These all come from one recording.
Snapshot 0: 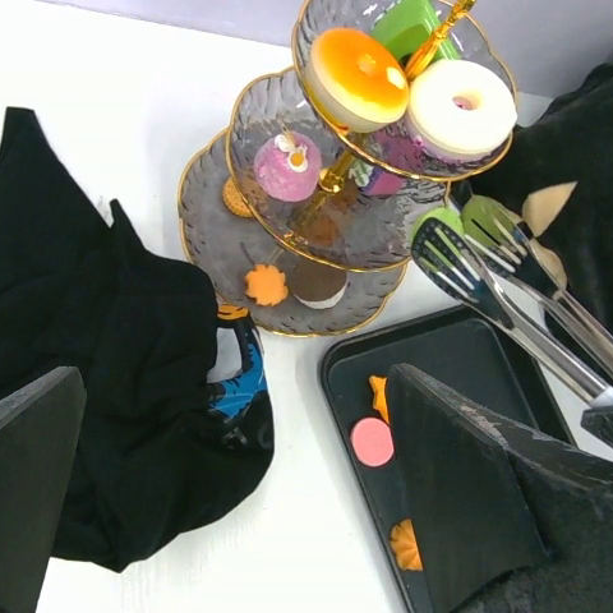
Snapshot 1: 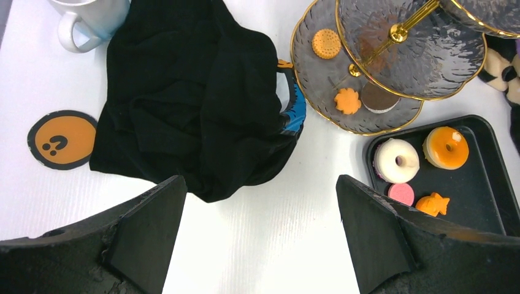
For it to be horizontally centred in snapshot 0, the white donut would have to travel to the left.
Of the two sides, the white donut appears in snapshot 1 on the right.
